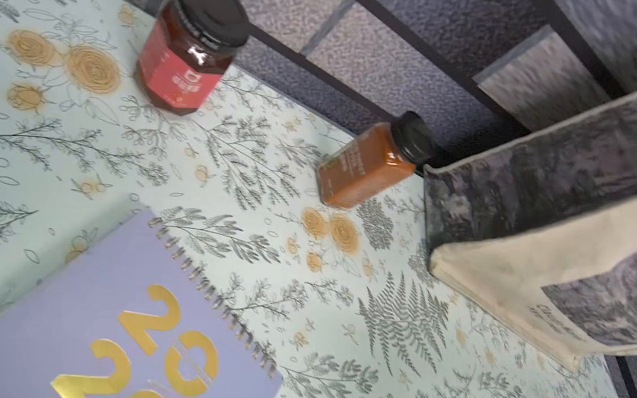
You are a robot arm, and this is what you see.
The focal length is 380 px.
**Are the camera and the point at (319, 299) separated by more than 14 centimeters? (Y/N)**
Y

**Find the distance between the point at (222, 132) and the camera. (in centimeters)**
approximately 33.6 centimeters

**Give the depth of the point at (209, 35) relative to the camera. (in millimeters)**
approximately 244 millimeters

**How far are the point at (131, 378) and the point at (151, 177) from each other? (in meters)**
approximately 0.133 meters

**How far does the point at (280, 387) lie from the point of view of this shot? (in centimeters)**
approximately 26.5 centimeters

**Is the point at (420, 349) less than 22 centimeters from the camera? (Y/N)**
N

